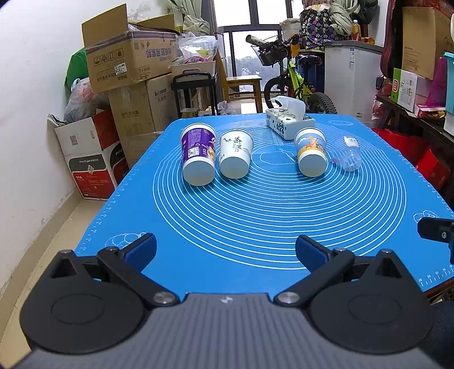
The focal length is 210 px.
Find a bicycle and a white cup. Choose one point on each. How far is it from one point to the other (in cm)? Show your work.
Bicycle: pixel (292, 77), depth ≈ 131.1 cm
White cup: pixel (235, 155), depth ≈ 35.9 cm
Difference in the image plane ≈ 83.8 cm
Depth difference = 131.1 - 35.9 = 95.2 cm
Total distance = √(difference in the image plane² + depth difference²) = √(83.8² + 95.2²) = 126.8 cm
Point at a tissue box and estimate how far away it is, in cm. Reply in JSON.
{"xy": [289, 126], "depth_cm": 48.8}
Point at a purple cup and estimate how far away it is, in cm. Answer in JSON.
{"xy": [198, 155], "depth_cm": 35.5}
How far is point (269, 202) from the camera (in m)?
0.32
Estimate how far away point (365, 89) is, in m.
1.18
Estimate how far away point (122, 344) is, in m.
0.04
